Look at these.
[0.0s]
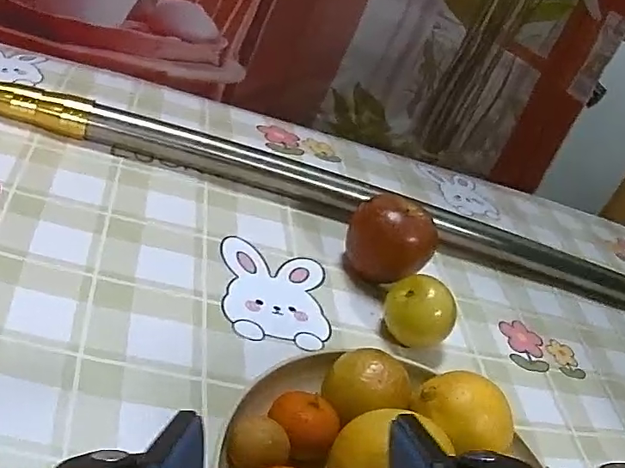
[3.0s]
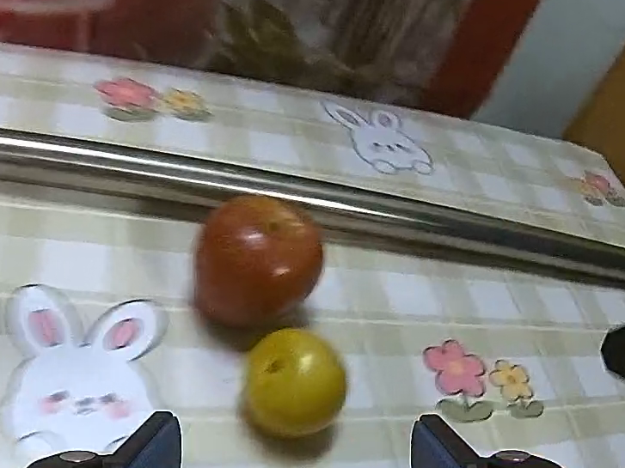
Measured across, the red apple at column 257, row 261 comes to sixty-one millimetres.
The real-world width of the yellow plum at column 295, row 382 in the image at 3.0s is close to forty-seven millimetres.
